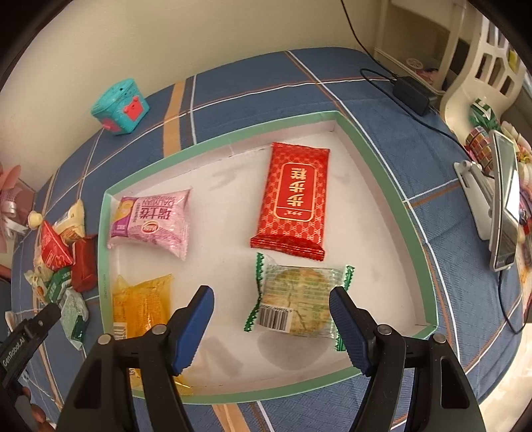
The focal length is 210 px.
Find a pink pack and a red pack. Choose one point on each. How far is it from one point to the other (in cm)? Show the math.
Pink pack: pixel (156, 219), depth: about 15.6 cm
Red pack: pixel (292, 213), depth: about 16.6 cm
Offset in the image plane: about 11.6 cm
Depth offset = 16.6 - 15.6 = 1.0 cm
Total distance = sqrt(offset in the image plane^2 + depth offset^2) = sqrt(11.6^2 + 1.0^2) = 11.6 cm
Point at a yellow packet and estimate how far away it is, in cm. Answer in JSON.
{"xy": [141, 306], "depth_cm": 12.9}
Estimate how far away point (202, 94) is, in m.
0.261
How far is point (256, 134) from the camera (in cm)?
19.3
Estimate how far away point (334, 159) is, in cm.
19.5
